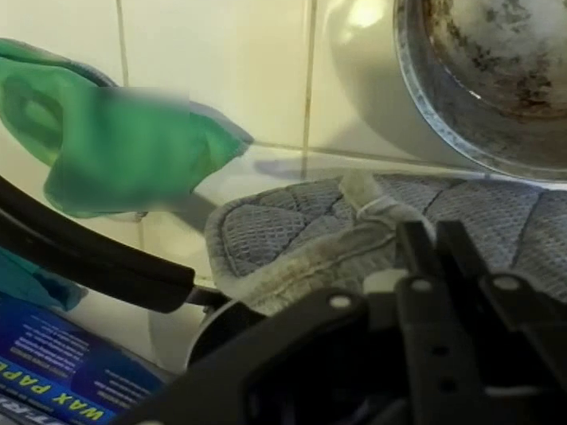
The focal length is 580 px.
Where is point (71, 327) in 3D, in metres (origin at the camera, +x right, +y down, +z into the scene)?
(-0.163, 0.089, 0.470)

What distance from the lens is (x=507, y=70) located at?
0.312 metres

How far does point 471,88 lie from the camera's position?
32.2cm

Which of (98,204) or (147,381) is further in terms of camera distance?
(147,381)

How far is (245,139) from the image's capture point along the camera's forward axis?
368mm

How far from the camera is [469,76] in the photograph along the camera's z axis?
0.319 meters

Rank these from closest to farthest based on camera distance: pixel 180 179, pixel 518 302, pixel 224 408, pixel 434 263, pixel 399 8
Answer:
pixel 224 408 → pixel 518 302 → pixel 434 263 → pixel 399 8 → pixel 180 179

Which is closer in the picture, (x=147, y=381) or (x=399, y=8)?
(x=399, y=8)

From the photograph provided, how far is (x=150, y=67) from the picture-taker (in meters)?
0.356

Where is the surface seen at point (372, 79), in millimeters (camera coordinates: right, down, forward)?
(51, -77, 332)

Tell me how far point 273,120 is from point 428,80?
0.106 m

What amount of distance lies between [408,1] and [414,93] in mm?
42

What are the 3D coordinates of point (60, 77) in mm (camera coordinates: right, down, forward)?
(-128, -79, 348)

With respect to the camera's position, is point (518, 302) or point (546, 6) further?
point (546, 6)

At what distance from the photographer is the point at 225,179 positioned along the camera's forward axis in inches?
15.21

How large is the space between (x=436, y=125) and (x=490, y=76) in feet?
0.210

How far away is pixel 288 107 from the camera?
1.151ft

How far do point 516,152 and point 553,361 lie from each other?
0.221 meters

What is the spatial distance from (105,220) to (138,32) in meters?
0.141

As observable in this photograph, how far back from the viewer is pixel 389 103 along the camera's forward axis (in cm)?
33.7

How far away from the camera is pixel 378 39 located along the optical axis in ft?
1.048

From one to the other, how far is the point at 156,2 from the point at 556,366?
0.306 meters

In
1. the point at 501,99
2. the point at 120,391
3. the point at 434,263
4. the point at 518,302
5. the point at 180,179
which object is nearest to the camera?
the point at 518,302
